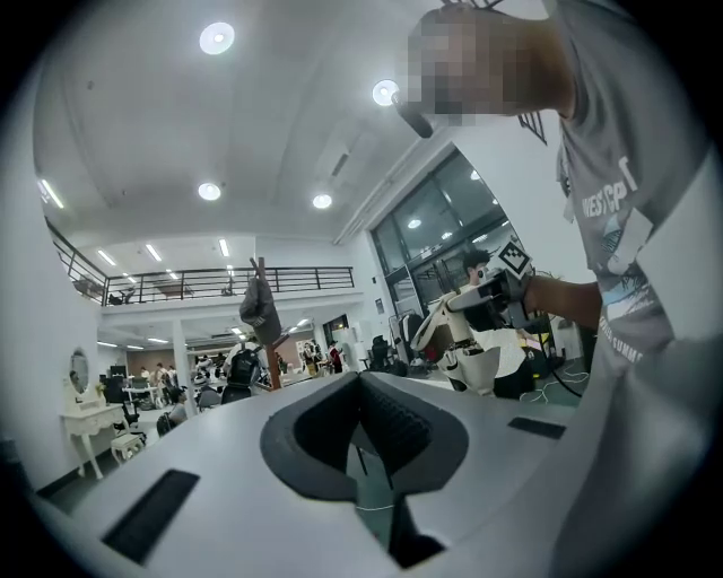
A straight line from the surface at [306, 231] to the surface at [313, 332] would be 4.03 meters long.
Looking through the camera, the surface at [449, 198] is about 3.32 meters away.
The surface at [349, 317] is at a depth of 6.27 meters.
Between the surface at [395, 236] and the surface at [460, 164], the distance is 2.43 meters.
From the look of it, the surface at [505, 216] is 2.48 meters from the camera.
